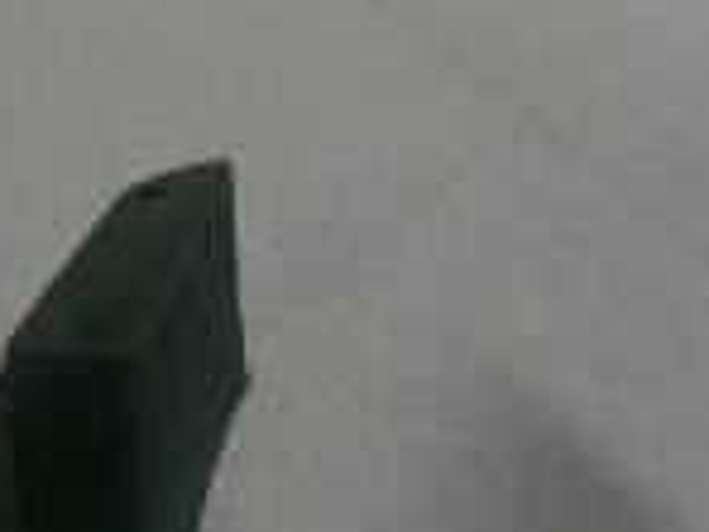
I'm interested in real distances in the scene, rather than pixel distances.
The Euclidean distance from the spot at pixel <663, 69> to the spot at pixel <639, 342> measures 5.4 cm.
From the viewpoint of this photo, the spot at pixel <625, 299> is 15.3 cm away.
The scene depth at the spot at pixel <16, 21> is 18.7 cm.
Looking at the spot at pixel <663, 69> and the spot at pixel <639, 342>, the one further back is the spot at pixel <663, 69>.
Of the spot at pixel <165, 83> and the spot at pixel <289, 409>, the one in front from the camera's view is the spot at pixel <289, 409>.
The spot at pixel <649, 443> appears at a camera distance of 14.2 cm.
